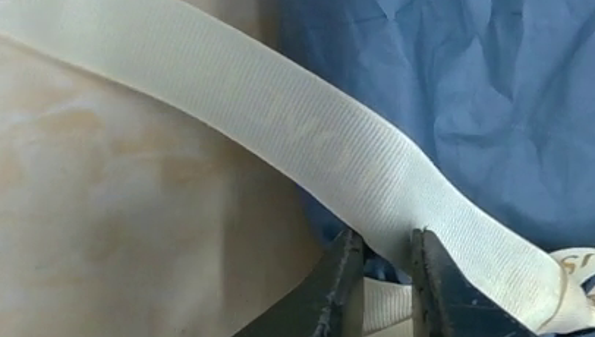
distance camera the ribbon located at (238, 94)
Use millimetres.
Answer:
Approximately 148 millimetres.
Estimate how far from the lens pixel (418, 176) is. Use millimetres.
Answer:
It's roughly 146 millimetres from the lens.
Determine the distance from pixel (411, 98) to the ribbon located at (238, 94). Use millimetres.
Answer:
Close to 45 millimetres.
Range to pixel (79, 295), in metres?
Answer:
0.159 metres or so.
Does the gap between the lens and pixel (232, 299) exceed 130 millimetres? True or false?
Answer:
true
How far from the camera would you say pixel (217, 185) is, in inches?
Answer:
Maybe 7.2 inches.
